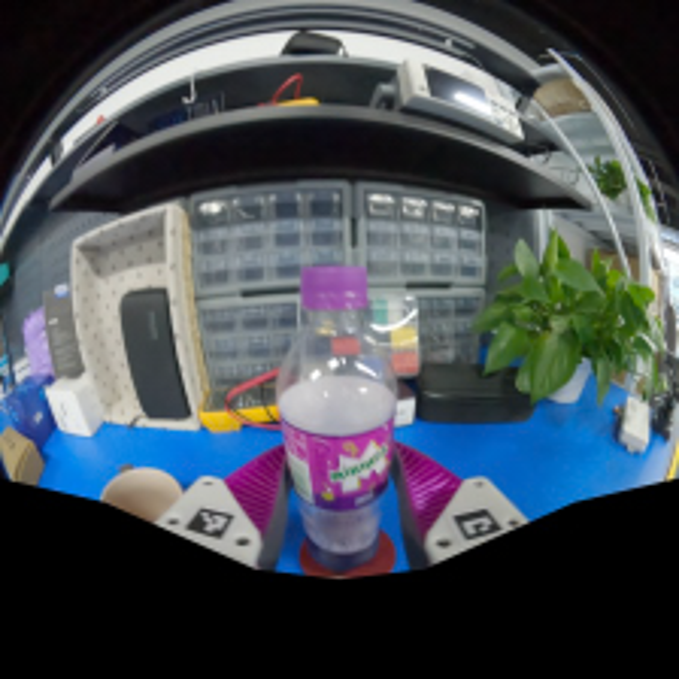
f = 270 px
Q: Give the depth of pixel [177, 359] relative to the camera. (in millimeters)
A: 340
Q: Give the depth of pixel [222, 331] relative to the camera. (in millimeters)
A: 426
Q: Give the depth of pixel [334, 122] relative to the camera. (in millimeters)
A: 252
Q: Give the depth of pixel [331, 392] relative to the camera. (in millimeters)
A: 100
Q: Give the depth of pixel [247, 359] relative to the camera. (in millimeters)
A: 448
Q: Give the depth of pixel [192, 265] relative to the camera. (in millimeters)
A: 375
